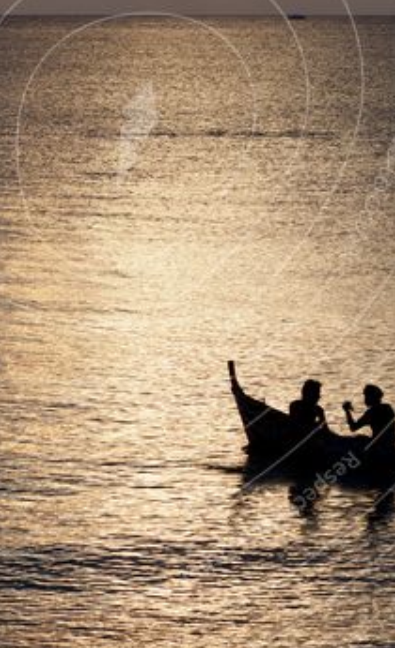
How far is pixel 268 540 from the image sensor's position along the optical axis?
32.1 metres

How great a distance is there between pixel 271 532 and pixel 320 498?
2.85 m

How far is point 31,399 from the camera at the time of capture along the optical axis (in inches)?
1738

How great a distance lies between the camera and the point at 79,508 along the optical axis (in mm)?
33473

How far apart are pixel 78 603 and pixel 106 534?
12.8 feet

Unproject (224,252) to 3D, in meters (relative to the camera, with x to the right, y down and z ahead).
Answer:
(1.11, -2.90, 75.95)

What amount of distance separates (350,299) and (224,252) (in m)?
15.1

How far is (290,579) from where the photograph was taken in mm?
29915

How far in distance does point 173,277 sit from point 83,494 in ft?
111

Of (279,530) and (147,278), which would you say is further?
(147,278)

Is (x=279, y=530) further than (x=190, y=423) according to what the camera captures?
No

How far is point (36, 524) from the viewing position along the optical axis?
3252 cm

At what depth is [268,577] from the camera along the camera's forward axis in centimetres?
2981

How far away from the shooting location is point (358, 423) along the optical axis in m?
36.3

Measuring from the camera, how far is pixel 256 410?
3716 cm

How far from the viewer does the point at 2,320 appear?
182ft

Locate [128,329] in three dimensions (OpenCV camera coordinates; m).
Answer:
(-2.01, 0.16, 54.66)

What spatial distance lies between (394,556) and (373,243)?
160ft

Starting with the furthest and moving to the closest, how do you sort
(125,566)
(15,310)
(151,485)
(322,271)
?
(322,271) > (15,310) > (151,485) > (125,566)

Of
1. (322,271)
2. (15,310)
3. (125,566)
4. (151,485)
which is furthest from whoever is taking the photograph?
(322,271)

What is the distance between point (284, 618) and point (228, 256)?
1873 inches

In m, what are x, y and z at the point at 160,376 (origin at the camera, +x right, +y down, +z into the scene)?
(-0.93, 1.33, 47.44)

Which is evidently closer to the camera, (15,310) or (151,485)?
(151,485)
